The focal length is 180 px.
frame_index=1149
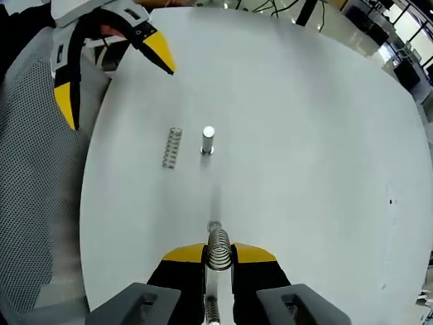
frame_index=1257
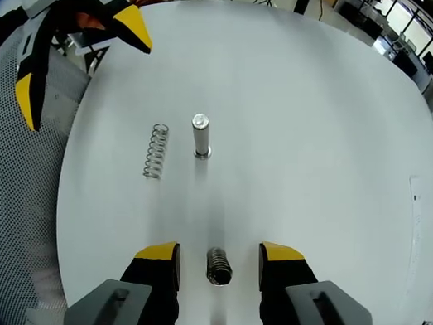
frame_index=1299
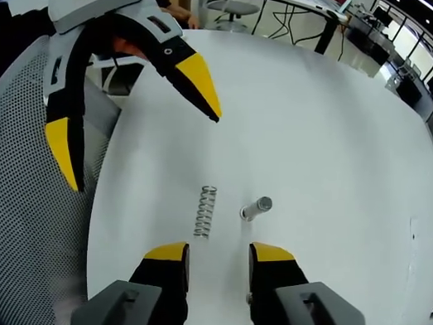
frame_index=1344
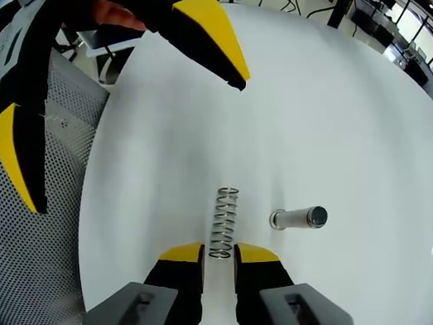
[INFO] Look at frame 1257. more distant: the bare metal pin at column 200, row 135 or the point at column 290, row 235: point at column 290, row 235
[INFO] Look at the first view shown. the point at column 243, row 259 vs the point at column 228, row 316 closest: point at column 243, row 259
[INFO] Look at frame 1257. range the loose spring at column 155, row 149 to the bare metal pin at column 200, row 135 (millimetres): 68
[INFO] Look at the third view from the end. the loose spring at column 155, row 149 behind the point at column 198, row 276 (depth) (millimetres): 35
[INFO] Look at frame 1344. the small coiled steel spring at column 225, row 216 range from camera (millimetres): 125
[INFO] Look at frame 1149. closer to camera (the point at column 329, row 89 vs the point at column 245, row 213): point at column 245, row 213
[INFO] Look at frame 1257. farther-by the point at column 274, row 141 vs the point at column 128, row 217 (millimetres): 32
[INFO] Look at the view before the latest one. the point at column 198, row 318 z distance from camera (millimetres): 126
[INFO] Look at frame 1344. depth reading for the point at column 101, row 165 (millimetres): 141
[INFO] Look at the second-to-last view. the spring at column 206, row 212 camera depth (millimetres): 176
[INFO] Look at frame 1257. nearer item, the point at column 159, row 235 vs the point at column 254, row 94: point at column 159, row 235
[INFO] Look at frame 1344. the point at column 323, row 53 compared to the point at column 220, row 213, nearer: point at column 220, row 213
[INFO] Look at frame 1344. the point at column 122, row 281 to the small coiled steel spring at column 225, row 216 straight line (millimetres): 106
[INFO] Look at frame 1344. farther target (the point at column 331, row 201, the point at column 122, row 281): point at column 331, row 201
